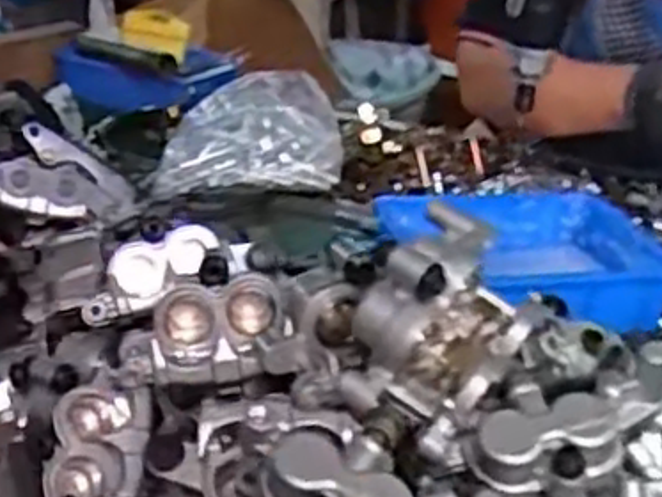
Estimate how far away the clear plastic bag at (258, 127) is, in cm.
111.5
